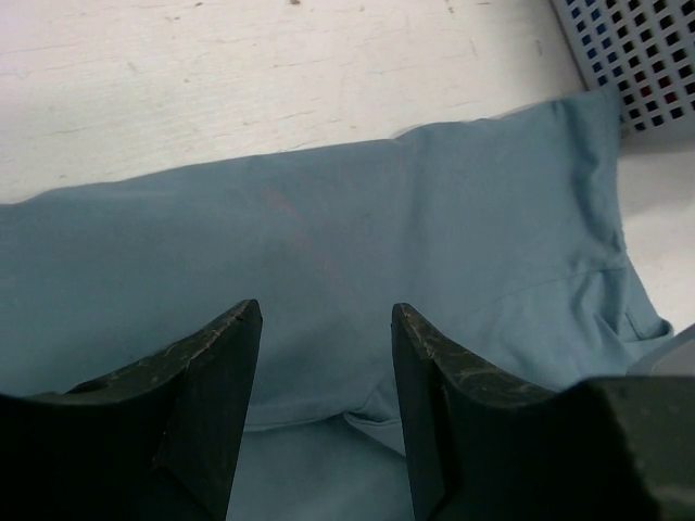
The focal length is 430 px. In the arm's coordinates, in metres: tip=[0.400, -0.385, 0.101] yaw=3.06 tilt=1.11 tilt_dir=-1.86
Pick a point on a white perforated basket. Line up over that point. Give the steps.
White perforated basket: pixel (631, 43)
Going straight down, the gripper lands at: (271, 322)
Gap right in the image ≈ 0.214 m
Gap up in the image ≈ 0.182 m
Image right, in the arm's axes = (cos(yaw), sin(yaw)) = (cos(3.06), sin(3.06)) = (-0.997, 0.082)
Image up, in the arm's axes = (-sin(yaw), cos(yaw)) = (-0.082, -0.997)
Move = gap right × image right + gap up × image up = 0.214 × (-0.997, 0.082) + 0.182 × (-0.082, -0.997) = (-0.228, -0.164) m
New position = tip + move = (0.400, -0.385) + (-0.228, -0.164) = (0.172, -0.549) m
Distance to move = √((-0.228)² + (-0.164)²) = 0.281 m
Lined up before moving (within 0.02 m)? 0.281 ≥ 0.02, so no
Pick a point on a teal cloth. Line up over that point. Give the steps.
Teal cloth: pixel (481, 223)
Going straight down, the gripper lands at: (271, 322)
Gap right in the image ≈ 0.131 m
Gap up in the image ≈ 0.066 m
Image right, in the arm's axes = (cos(yaw), sin(yaw)) = (cos(3.06), sin(3.06)) = (-0.997, 0.082)
Image up, in the arm's axes = (-sin(yaw), cos(yaw)) = (-0.082, -0.997)
Move = gap right × image right + gap up × image up = 0.131 × (-0.997, 0.082) + 0.066 × (-0.082, -0.997) = (-0.136, -0.055) m
New position = tip + move = (0.400, -0.385) + (-0.136, -0.055) = (0.264, -0.440) m
Distance to move = √((-0.136)² + (-0.055)²) = 0.147 m
Lined up before moving (within 0.02 m)? 0.147 ≥ 0.02, so no
